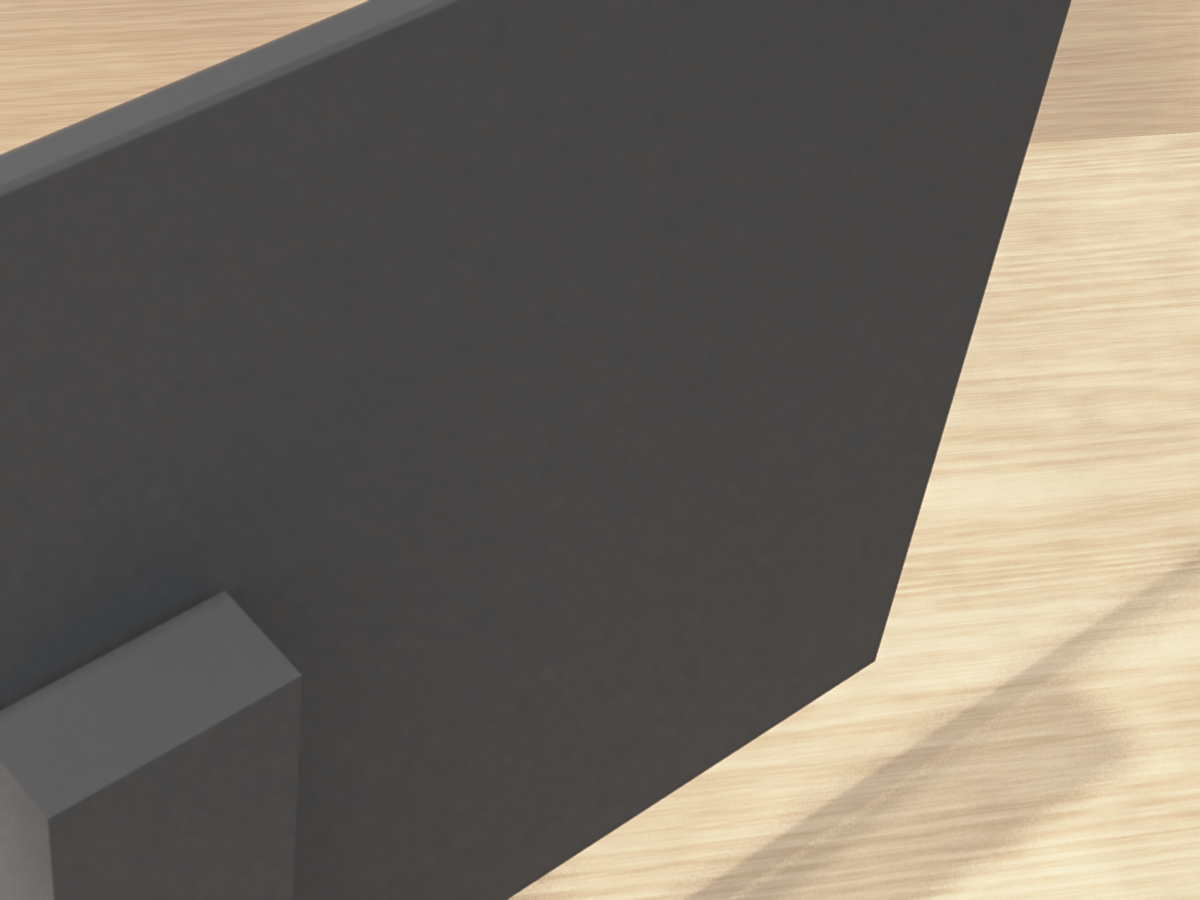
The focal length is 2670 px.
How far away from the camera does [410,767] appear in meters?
0.611

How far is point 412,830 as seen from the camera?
0.633 metres

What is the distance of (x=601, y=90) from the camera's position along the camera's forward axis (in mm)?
490

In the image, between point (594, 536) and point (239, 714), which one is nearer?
point (239, 714)

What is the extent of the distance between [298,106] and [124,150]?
3.4cm

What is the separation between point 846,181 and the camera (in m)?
0.574

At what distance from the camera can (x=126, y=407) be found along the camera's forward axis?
0.455 metres

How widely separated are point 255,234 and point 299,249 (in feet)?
0.041

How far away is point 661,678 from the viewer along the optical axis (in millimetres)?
673

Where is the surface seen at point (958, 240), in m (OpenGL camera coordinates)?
(0.084, 0.049, -0.628)

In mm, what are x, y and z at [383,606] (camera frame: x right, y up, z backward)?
(-45, -33, -557)

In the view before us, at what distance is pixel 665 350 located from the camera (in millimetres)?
568

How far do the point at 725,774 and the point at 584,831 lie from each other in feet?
0.473

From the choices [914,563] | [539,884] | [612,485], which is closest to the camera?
[612,485]

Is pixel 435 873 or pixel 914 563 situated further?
pixel 914 563

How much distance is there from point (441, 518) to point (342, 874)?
116mm

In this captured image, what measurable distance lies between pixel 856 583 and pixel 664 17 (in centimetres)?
26.3

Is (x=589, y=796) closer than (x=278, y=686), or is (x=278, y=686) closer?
(x=278, y=686)

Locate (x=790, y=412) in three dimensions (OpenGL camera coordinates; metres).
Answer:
(0.045, 0.009, -0.626)

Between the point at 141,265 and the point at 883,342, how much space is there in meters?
0.247

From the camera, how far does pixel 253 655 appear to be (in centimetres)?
50.0

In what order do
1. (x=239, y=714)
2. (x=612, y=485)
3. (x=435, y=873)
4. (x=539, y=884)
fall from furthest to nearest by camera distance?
(x=539, y=884)
(x=435, y=873)
(x=612, y=485)
(x=239, y=714)

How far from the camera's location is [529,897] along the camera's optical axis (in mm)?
800
